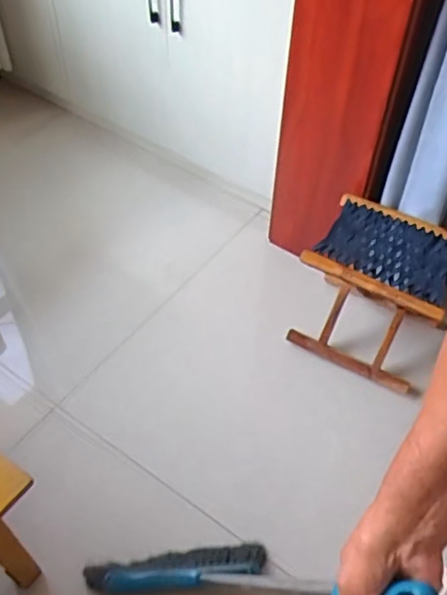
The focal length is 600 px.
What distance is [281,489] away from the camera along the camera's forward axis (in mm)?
1270

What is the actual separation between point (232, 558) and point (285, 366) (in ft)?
1.586

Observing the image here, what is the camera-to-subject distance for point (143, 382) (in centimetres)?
143.2

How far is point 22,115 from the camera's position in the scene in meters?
2.264

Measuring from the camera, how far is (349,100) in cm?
137.2

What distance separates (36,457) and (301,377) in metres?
0.630

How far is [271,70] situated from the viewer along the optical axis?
1636mm

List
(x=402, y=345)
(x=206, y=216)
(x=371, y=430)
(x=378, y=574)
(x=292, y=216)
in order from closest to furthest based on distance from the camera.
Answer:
(x=378, y=574)
(x=371, y=430)
(x=402, y=345)
(x=292, y=216)
(x=206, y=216)

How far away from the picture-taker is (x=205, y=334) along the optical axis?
5.013ft

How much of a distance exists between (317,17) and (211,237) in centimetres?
93.4

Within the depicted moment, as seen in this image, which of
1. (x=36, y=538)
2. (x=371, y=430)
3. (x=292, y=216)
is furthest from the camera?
(x=292, y=216)

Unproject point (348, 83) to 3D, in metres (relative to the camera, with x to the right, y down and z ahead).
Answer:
(0.273, -0.467, 1.331)

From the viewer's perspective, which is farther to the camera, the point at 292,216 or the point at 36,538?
the point at 292,216

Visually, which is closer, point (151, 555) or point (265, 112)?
point (151, 555)

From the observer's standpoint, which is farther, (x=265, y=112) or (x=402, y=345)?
(x=265, y=112)

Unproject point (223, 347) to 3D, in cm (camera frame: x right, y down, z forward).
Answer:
(0.0, 12.6, 151.4)

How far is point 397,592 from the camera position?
0.421 m

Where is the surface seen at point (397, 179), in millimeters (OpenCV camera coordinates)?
(395, -266, 1366)

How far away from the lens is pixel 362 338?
1.534m

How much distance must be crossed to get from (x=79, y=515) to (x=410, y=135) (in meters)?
1.046

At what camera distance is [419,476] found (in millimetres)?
419

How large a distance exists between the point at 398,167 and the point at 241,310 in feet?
1.720

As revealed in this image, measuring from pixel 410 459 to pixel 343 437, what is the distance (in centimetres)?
95.8
